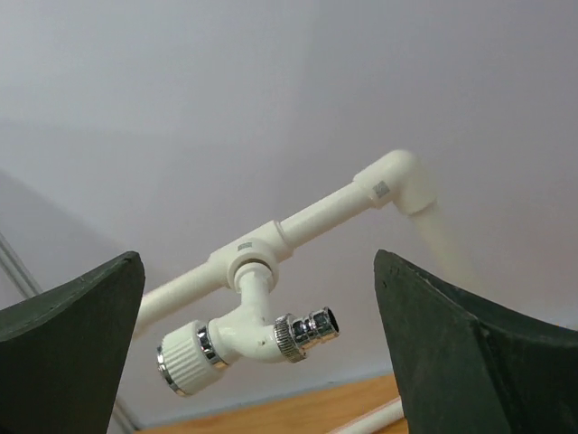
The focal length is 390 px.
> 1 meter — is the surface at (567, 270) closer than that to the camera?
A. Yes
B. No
A
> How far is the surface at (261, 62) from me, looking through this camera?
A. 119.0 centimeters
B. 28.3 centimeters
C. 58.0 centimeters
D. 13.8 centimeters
C
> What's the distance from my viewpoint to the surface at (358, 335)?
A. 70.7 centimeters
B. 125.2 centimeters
A
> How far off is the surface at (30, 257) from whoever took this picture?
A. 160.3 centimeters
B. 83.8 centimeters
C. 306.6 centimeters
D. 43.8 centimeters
B
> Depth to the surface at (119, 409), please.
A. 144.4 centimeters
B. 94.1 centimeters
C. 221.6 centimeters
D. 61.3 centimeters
B
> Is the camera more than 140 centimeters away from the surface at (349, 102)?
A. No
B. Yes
A
